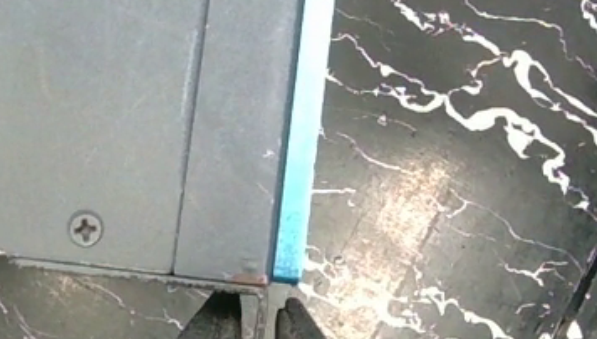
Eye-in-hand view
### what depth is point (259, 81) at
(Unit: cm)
11.6cm or so.

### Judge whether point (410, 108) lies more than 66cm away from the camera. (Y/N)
N

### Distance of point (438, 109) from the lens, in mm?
About 469mm from the camera.

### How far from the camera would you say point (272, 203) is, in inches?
Approximately 4.5in.

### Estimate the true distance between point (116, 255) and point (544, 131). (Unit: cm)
My estimate is 41.6cm.

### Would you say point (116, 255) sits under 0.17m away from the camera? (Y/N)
Y

